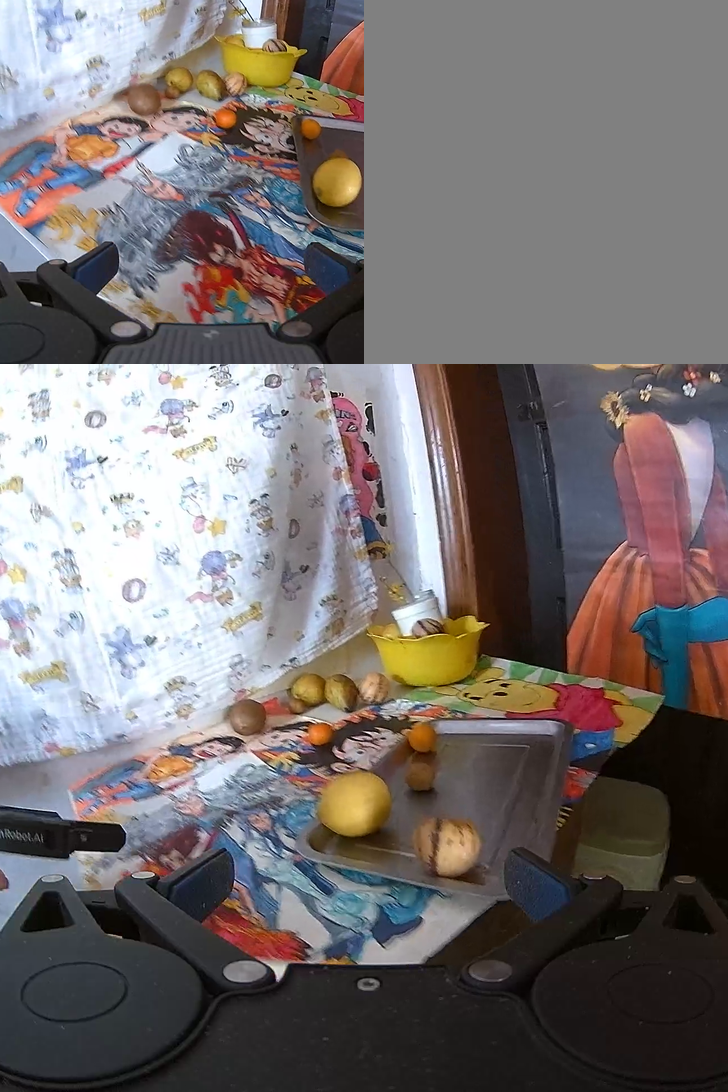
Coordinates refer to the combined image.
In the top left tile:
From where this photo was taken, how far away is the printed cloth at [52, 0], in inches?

10.3 inches.

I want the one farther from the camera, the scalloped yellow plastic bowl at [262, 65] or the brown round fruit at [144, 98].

The scalloped yellow plastic bowl.

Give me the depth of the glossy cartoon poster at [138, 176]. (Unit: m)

0.328 meters.

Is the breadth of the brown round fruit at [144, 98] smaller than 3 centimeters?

Nope.

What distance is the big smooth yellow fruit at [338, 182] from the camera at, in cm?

29.5 centimeters.

